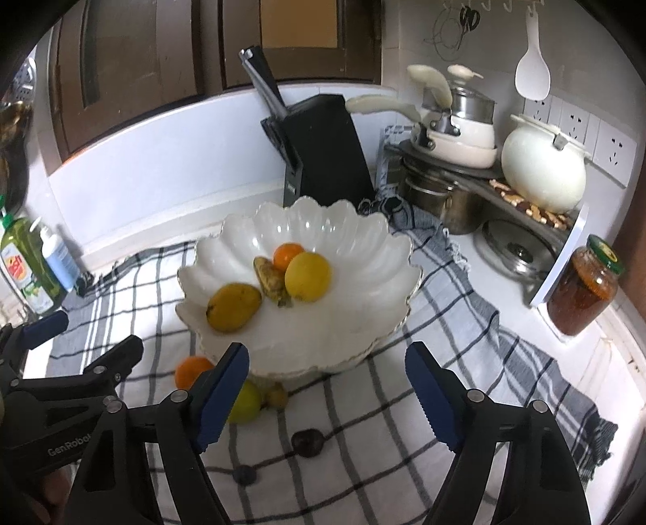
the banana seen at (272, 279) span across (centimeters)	3.1
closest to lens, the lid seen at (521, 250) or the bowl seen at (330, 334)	bowl
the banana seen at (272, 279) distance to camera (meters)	0.302
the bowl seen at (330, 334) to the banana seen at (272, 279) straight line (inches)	3.8
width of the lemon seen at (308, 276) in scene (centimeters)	5.3
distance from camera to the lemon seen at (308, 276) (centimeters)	28.3
